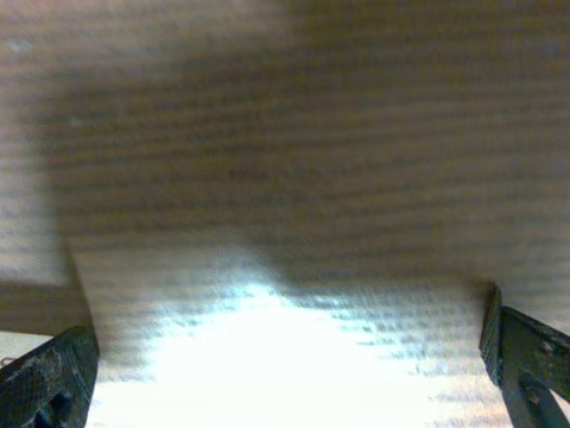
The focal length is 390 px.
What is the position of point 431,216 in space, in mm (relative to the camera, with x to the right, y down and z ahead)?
(34, 1, 89)

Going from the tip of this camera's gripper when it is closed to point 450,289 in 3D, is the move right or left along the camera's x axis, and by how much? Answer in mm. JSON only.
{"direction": "right", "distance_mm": 42}

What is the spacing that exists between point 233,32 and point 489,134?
0.058 metres

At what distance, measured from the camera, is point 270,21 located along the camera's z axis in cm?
7.6

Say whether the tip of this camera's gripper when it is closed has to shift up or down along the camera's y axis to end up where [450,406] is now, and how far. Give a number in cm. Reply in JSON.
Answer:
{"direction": "down", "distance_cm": 1.8}

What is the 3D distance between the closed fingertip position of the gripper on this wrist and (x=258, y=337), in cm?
0.7

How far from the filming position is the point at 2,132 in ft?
0.269

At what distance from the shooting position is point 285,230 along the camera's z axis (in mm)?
89

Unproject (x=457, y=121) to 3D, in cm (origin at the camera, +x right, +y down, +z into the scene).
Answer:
(3.7, -2.0, 8.3)

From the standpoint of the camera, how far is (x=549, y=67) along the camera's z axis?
79 millimetres

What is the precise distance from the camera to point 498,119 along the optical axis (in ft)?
0.270

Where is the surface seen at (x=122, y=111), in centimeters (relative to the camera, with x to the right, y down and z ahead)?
(-3.4, -2.2, 8.1)

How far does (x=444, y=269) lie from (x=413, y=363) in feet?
0.090

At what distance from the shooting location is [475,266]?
0.093 metres

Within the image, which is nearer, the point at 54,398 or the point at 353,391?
the point at 54,398

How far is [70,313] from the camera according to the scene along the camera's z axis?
95mm

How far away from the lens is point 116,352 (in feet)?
0.325

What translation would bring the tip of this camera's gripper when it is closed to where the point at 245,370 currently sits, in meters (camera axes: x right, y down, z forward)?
(-0.009, 0.007, 0.006)

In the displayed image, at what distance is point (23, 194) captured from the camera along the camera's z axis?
3.39 inches

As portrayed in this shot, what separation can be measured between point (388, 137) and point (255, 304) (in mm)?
50

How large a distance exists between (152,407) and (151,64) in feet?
0.288

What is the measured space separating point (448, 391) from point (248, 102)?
91mm

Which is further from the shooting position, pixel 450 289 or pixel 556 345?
pixel 450 289
